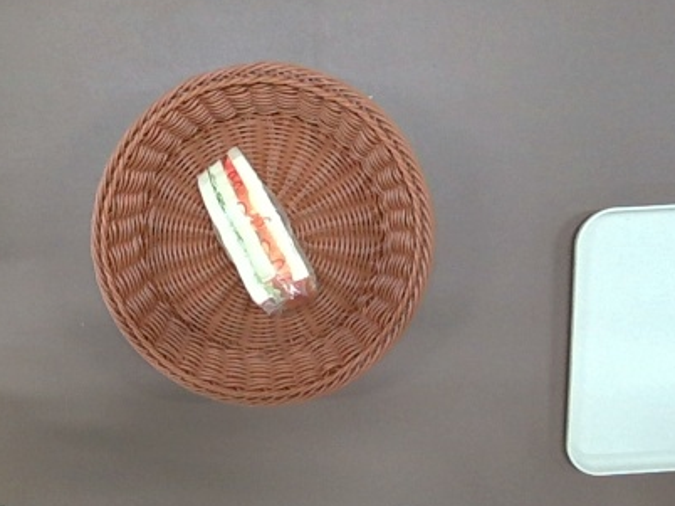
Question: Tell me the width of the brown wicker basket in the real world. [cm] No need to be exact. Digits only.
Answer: 29

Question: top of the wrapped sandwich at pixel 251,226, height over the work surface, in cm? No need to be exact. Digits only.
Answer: 13

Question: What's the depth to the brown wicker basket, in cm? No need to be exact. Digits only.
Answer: 59

